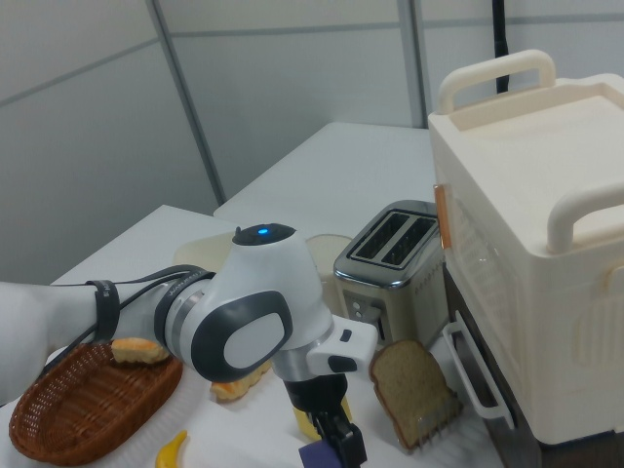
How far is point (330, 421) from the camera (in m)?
0.709
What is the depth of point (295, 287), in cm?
62.9
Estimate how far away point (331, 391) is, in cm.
69.7
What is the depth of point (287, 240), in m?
0.620
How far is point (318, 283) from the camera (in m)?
0.656
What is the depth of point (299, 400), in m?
0.701
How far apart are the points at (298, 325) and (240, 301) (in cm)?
8.3
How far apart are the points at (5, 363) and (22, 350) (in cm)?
1.6
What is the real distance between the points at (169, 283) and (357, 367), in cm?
22.9
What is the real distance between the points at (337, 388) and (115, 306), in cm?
27.2
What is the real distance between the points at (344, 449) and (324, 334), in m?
0.145
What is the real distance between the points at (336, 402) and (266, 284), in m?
0.191
